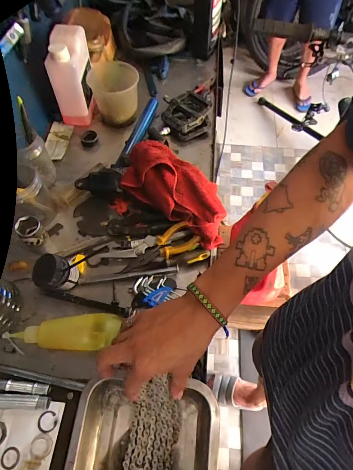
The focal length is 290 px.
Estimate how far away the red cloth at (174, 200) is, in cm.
53.7
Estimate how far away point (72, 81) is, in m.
0.629
